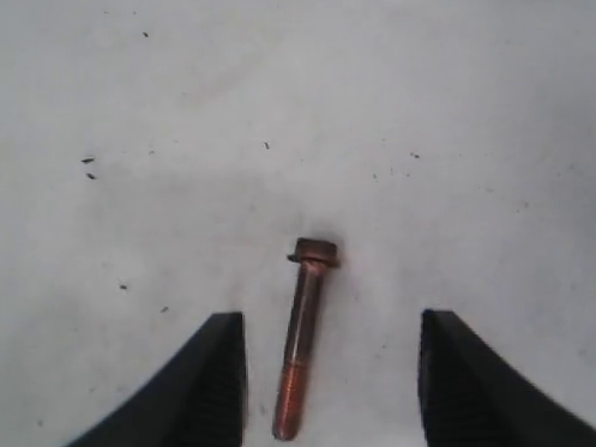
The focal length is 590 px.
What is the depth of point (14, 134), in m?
0.295
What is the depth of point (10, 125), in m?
0.297
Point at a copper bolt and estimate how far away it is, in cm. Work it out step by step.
Pixel: (314, 254)
Edge pixels: (297, 434), (314, 240)
Span in pixels = √((314 - 297)² + (434 - 240)²) = 195 px
Real span ≈ 7.3 cm
Depth = focal length × real span / span in pixels = 590 × 7.3 / 195 = 22.1 cm
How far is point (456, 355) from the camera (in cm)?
9.5
